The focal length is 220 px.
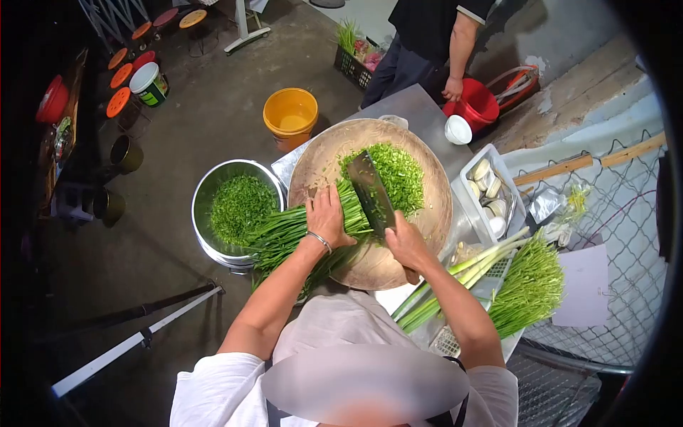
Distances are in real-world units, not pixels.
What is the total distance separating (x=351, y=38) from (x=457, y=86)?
3.152 feet

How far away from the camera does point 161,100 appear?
116.1 centimetres

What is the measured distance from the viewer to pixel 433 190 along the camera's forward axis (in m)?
0.60

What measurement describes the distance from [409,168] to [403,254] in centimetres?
25.7

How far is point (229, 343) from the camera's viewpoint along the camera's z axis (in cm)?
24.6

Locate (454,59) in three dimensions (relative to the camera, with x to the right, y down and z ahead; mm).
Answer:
(477, -611, 653)

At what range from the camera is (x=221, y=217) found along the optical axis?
82.9 cm

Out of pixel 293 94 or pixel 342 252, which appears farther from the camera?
pixel 293 94

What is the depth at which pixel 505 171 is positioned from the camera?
2.240 ft

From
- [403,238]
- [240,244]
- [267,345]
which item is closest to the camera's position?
[267,345]

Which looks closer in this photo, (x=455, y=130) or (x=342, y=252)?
(x=342, y=252)

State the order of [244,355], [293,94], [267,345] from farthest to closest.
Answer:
1. [293,94]
2. [267,345]
3. [244,355]

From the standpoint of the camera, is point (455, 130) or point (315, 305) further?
point (455, 130)

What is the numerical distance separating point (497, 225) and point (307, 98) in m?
1.10

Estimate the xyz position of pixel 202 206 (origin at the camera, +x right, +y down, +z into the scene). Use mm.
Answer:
(-590, -10, 829)

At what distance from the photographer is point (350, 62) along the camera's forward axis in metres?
1.38

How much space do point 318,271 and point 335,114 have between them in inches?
52.06

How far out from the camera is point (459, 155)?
2.541 ft

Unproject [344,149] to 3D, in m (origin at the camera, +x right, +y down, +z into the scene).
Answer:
(0.018, -0.157, 0.574)

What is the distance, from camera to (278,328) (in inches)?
12.83

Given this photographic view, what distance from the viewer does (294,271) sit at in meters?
0.37

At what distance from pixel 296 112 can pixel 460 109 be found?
938 mm

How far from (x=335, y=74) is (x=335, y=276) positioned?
1638 millimetres
